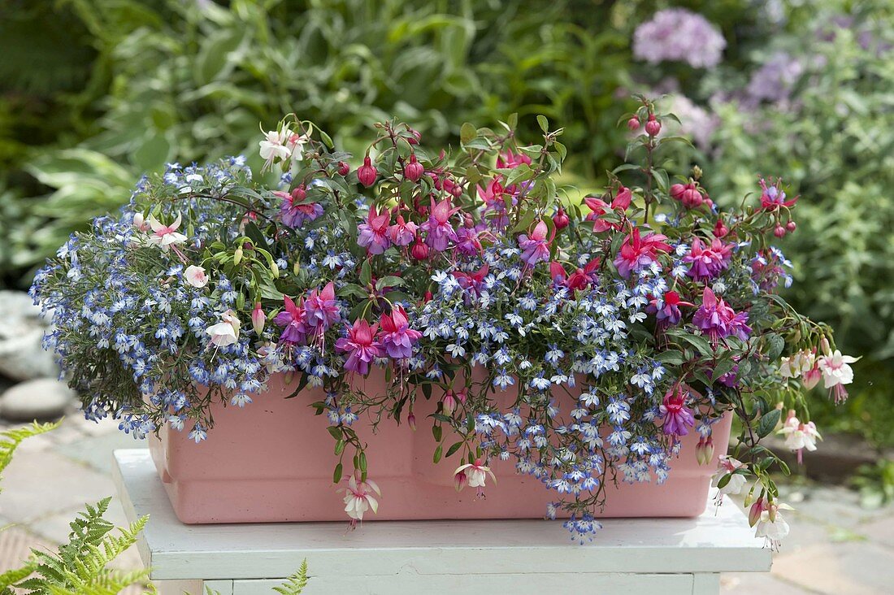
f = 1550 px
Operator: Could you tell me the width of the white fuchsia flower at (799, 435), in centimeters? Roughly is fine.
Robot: 5 centimeters
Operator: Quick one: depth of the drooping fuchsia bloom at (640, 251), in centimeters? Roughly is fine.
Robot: 158 centimeters
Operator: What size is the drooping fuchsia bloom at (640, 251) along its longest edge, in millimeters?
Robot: 59 millimeters
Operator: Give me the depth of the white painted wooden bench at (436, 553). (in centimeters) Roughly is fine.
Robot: 162 centimeters
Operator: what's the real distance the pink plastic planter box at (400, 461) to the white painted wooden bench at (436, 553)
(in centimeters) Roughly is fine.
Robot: 11 centimeters
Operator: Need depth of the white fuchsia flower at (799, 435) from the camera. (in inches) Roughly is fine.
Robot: 65 inches
